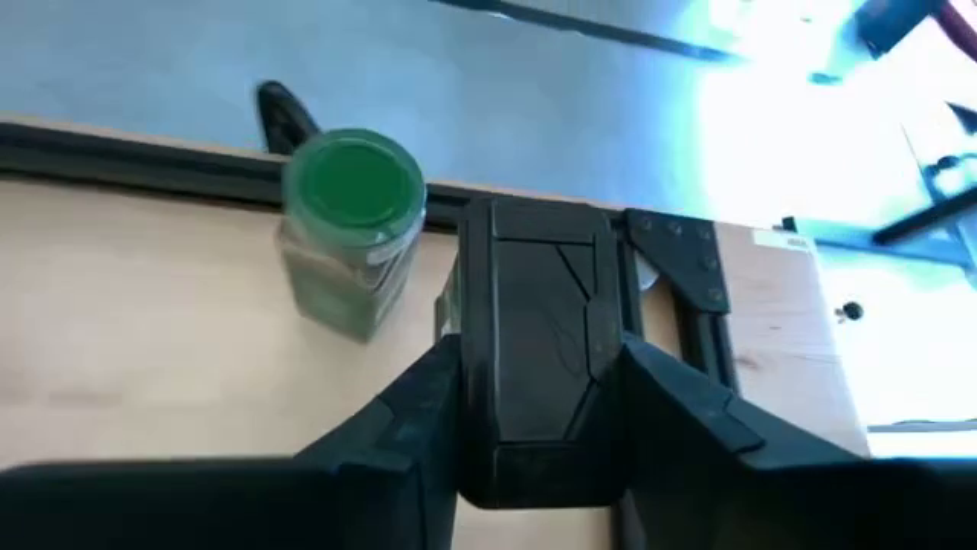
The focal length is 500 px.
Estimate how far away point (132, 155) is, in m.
0.245
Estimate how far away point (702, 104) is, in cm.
171.0
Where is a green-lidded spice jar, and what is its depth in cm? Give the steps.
Position in the image: (354, 182)
Opposite edges: (282, 226), (416, 239)
Size in pixels = √((416 - 282)² + (239 - 226)²) = 135 px
Real size ≈ 4.6 cm
Depth = focal length · real size / size in pixels = 500 · 4.6 / 135 = 17.0 cm
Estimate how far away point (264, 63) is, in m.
1.168
